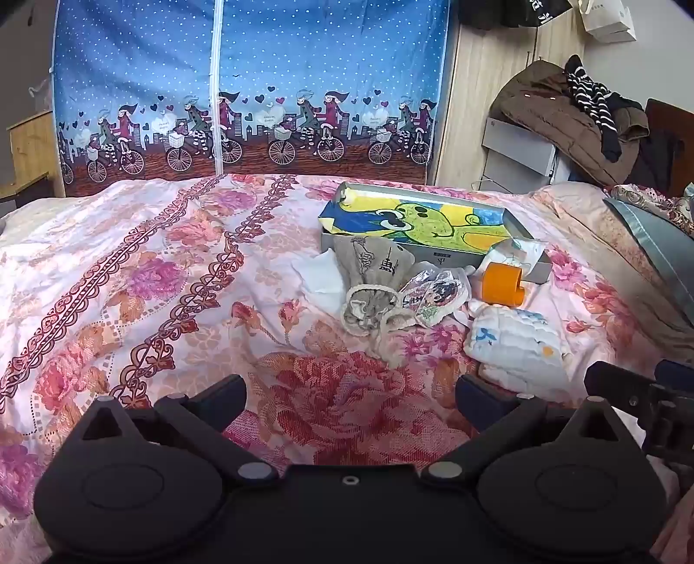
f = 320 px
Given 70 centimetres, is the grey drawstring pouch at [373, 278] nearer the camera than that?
yes
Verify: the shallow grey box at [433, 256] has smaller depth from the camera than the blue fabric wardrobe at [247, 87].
yes
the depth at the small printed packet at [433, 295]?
The small printed packet at [433, 295] lies at roughly 34.6 centimetres from the camera.
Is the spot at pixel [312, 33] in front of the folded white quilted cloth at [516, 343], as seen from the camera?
no
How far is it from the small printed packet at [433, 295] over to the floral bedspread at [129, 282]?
The 3D distance between the small printed packet at [433, 295] and the floral bedspread at [129, 282] comes to 36.3 centimetres.
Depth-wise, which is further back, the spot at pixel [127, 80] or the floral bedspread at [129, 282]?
Of the spot at pixel [127, 80] and the floral bedspread at [129, 282], the camera is farther from the spot at pixel [127, 80].
